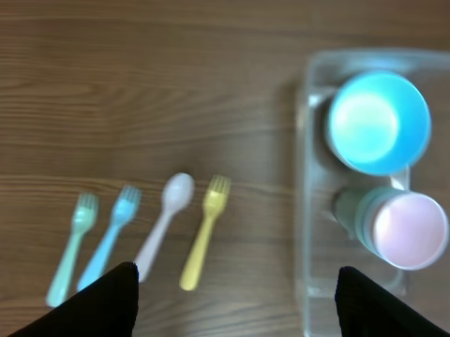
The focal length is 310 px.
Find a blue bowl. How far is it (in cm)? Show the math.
Position in the image: (379, 123)
Edges: (379, 72), (379, 175)
Span in the image = 175 − 72 = 103 px
Real span ≈ 12.4 cm
Distance = focal length × real span ÷ span in the image = 310 × 12.4 ÷ 103 = 37.3 cm
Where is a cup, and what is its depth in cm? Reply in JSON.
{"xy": [403, 229], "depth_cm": 29.5}
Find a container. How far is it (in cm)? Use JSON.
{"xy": [302, 178], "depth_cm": 41.9}
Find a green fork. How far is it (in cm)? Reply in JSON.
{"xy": [71, 247], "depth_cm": 40.1}
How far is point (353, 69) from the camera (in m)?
0.411
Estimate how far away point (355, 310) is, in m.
0.081
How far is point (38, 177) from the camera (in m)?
0.400
